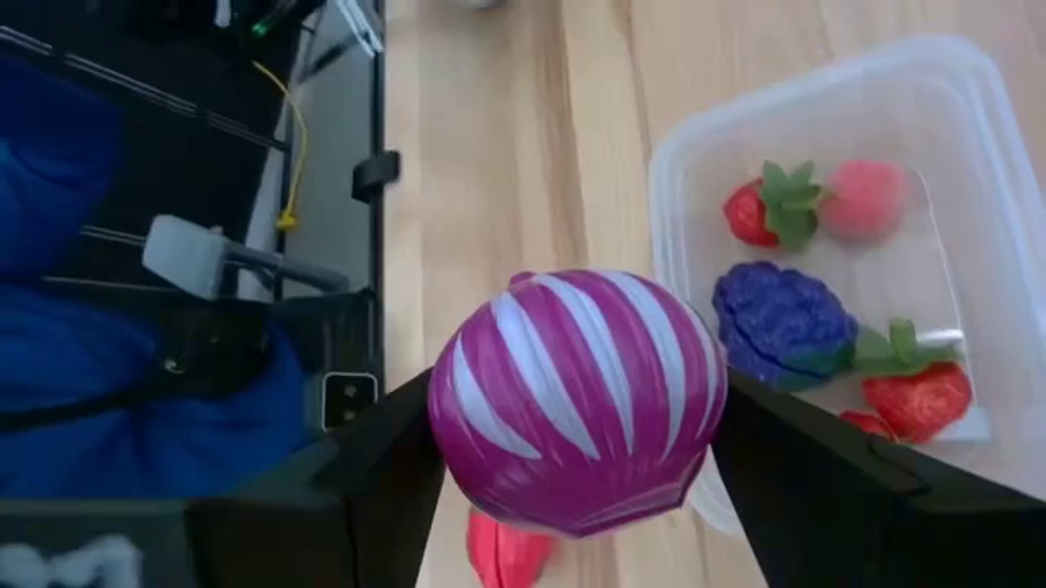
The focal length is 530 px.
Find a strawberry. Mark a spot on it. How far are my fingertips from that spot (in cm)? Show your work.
Where the fingertips would meet: pixel (576, 386), depth ≈ 10.9 cm
Strawberry: pixel (920, 402), depth ≈ 18.3 cm
Ahead = object depth - fingertip depth = 18.3 - 10.9 = 7.4 cm
Right of the fingertips ≈ 12.8 cm
Down from the fingertips ≈ 1.9 cm
Total distance = sqrt(ahead^2 + right^2 + down^2) = sqrt(7.4^2 + 12.8^2 + 1.9^2) = 14.9 cm
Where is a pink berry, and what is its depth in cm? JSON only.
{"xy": [862, 209], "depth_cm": 20.9}
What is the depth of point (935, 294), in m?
0.21
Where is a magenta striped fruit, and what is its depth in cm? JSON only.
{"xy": [579, 384], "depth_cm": 7.5}
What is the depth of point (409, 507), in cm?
7.8
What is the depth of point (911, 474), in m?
0.06
